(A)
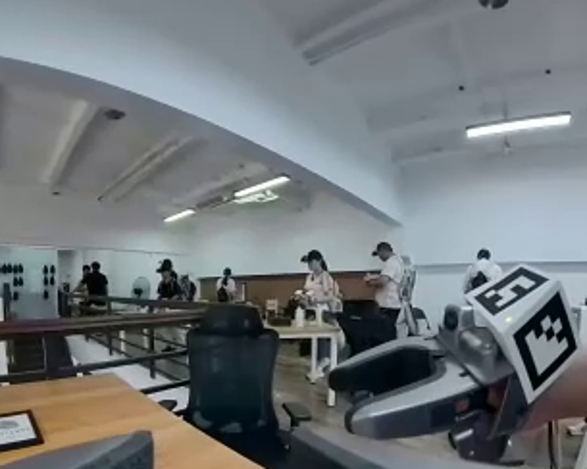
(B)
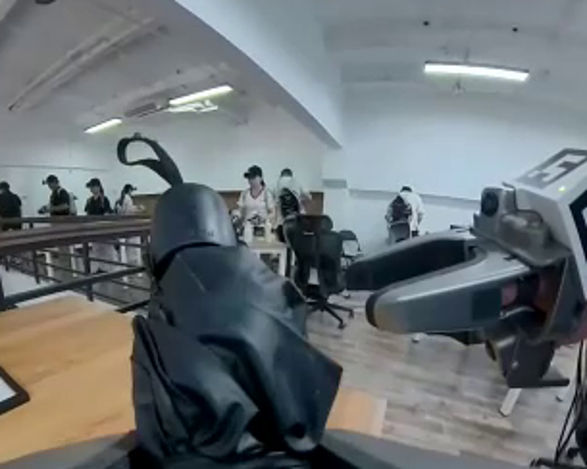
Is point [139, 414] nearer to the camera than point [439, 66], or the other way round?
Point [139, 414]

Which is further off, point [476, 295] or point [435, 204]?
Point [435, 204]

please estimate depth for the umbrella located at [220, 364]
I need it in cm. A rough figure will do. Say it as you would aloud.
Eight centimetres

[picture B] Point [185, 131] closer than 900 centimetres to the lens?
Yes

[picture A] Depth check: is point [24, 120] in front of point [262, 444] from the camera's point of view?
No

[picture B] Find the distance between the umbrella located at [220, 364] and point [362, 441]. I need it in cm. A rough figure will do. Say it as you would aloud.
Six centimetres

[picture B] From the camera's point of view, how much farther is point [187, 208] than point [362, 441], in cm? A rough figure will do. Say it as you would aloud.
Four centimetres

